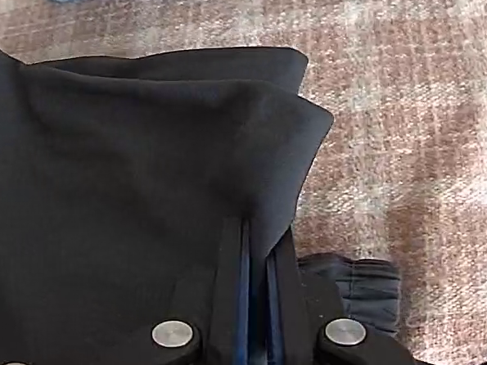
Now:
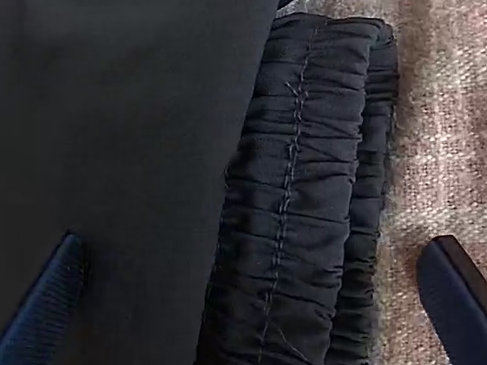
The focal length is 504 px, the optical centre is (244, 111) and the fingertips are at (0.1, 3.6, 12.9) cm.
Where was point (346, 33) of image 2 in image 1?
[374, 275]
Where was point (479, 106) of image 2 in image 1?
[460, 329]
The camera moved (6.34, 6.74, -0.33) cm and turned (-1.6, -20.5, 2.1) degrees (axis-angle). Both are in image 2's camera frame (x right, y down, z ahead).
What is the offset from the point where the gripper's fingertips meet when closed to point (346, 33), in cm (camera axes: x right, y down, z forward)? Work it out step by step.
Match in image 1: (374, 275)
Lens distortion: noticeable, but triangulation still works here
With the camera's turn undone = (374, 275) rotated by (1.6, 20.5, -2.1) degrees = (601, 278)
Parallax in x = 601 - 346 = 255 px
Pixels from centre = 601 - 244 = 357 px
Depth = (focal length · move right - pixels from centre · move ahead) / parallax = (504 · 6.34 - 357 · (-0.33)) / 255 = (3195.36 - (-117.81)) / 255 = 3313.17 / 255 = 13.0 cm
Right of the camera = (x - centre x) · depth / focal length = (346 - 244) · 13.0 / 504 = 2.6 cm
Down from the camera = (y - centre y) · depth / focal length = (33 - 111) · 13.0 / 504 = -2.0 cm
Offset = (right, down, depth) - fingertips = (2.6, -2.0, 13.0) - (0.1, 3.6, 12.9) = (2.5, -5.6, 0.1) cm
Is that point where the fingertips would close? no
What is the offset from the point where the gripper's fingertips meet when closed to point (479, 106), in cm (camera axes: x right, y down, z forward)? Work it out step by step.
Match in image 1: (460, 329)
Lens distortion: too large to triangulate
Depth ≈ 12.0 cm
Right of the camera ≈ 6.1 cm
Down from the camera ≈ -0.1 cm
Offset = (right, down, depth) - fingertips = (6.1, -0.1, 12.0) - (0.1, 3.6, 12.9) = (6.0, -3.7, -0.9) cm
Is that point where the fingertips would close? no
